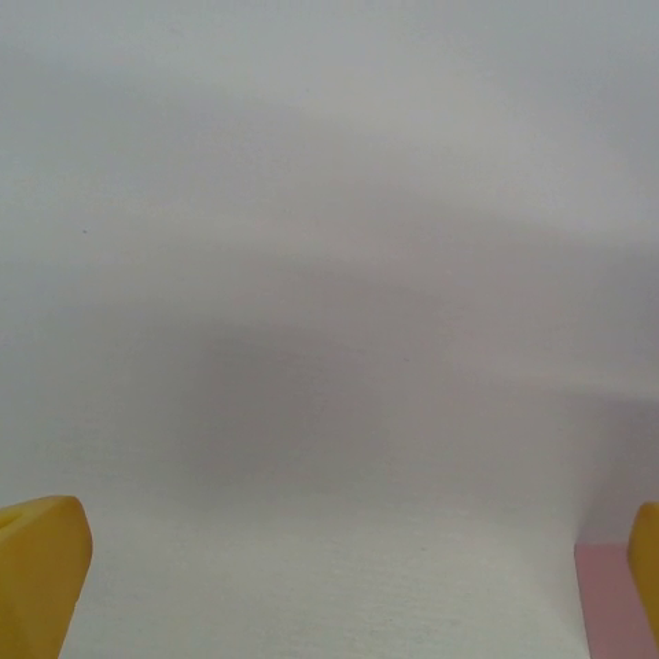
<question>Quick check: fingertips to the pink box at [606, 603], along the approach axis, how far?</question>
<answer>6.8 cm</answer>
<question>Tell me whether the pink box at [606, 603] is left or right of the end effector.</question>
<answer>Right</answer>
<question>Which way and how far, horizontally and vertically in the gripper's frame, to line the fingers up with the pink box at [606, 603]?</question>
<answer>Right: 8.9 cm, down: 10.9 cm</answer>
